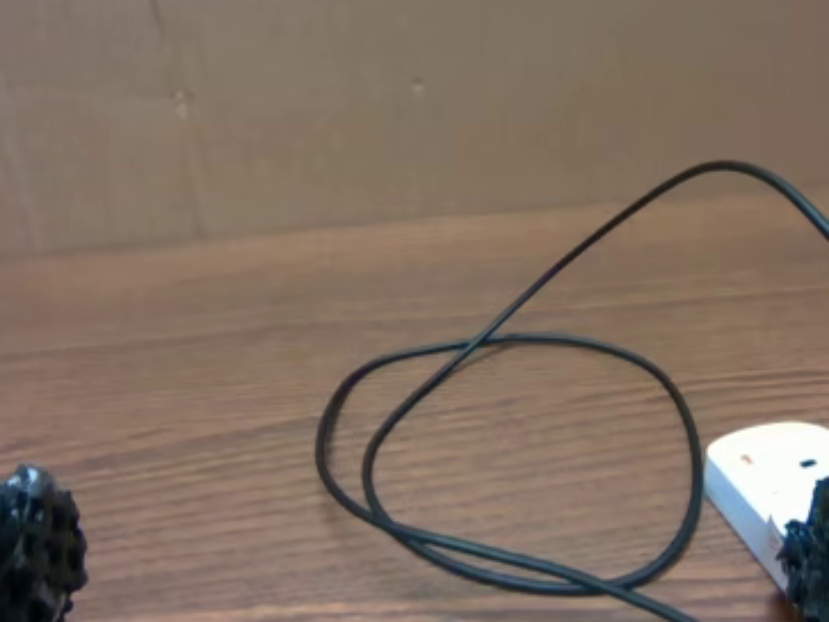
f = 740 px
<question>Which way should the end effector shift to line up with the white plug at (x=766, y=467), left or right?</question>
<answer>Right.</answer>
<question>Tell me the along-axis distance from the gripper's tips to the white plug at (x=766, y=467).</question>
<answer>17.5 cm.</answer>
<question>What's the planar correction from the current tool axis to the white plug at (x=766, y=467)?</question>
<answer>Right 13.5 cm and down 14.9 cm.</answer>
